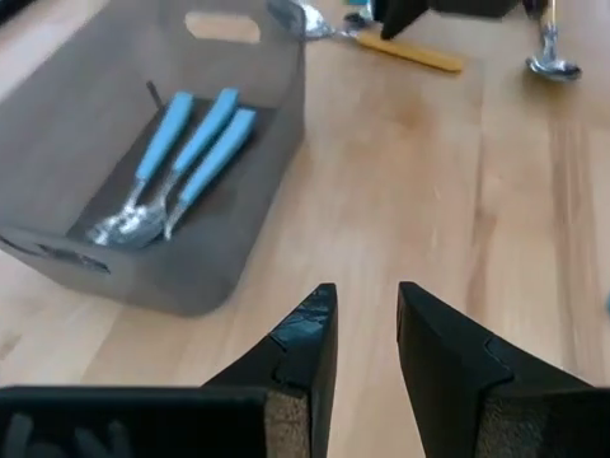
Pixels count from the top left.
<question>Say whether the surface at (266, 50) is located less than 20 centimeters from the camera that shot this. (Y/N)</question>
<answer>N</answer>
<question>Give the range difference of the surface at (146, 101) relative to the surface at (70, 331). In centimeters, please. No need to be exact. Answer in a sentence.</question>
<answer>Compared with the surface at (70, 331), the surface at (146, 101) is farther from the lens by 9 centimeters.</answer>
<question>I'd like the distance from the camera to the surface at (284, 311). In centimeters, please. No need to be exact. Answer in a sentence.</question>
<answer>From where the picture was taken, the surface at (284, 311) is about 23 centimeters away.</answer>
<question>Depth of the surface at (573, 129) from the viewer, in centimeters? No need to be exact. Answer in a sentence.</question>
<answer>The surface at (573, 129) lies at roughly 30 centimeters from the camera.</answer>
<question>Distance of the surface at (406, 360) from the lens, in centimeters? No need to be exact. Tell me briefly.</question>
<answer>The surface at (406, 360) is at a depth of 9 centimeters.</answer>
<question>What's the 3D distance the surface at (266, 50) to the surface at (70, 331), in centimeters? No need to be exact. Answer in a sentence.</question>
<answer>The surface at (266, 50) and the surface at (70, 331) sit about 22 centimeters from each other.</answer>
